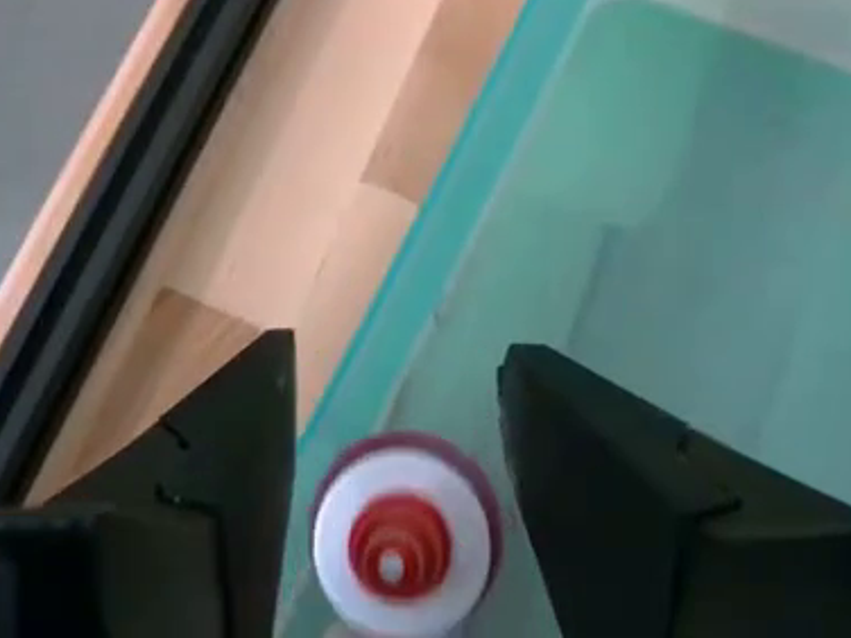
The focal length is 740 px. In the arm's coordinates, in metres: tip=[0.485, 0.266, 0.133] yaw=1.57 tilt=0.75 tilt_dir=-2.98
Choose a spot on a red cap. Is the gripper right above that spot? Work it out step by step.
Red cap: at (399, 537)
Going straight down, the gripper lands at: (432, 446)
Offset right in the image: about -0.003 m
Offset up in the image: about -0.024 m
Image right, in the arm's axes = (cos(yaw), sin(yaw)) = (cos(1.57), sin(1.57)) = (0.001, 1.000)
Image up, in the arm's axes = (-sin(yaw), cos(yaw)) = (-1.000, 0.001)
Move = offset right * image right + offset up * image up = -0.003 * (0.001, 1.000) + (-0.024) * (-1.000, 0.001) = (0.024, -0.003) m
New position = tip + move = (0.485, 0.266) + (0.024, -0.003) = (0.509, 0.263) m
Length of the move = sqrt(0.024^2 + (-0.003)^2) = 0.024 m
Lined up (within 0.02 m)? 0.024 >= 0.02, so no
